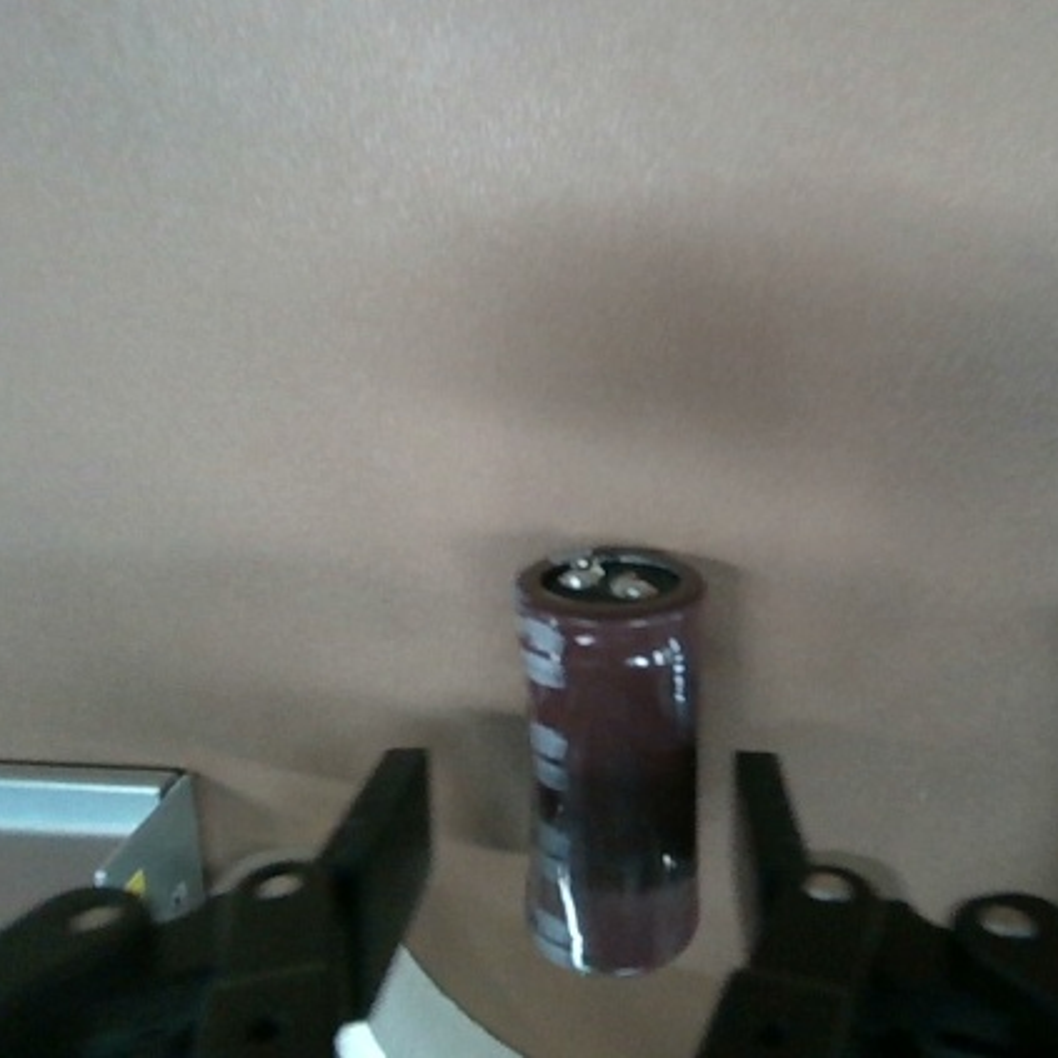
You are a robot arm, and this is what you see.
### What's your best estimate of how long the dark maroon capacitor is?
65 mm end to end.

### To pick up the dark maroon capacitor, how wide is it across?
That'd be about 24 mm.

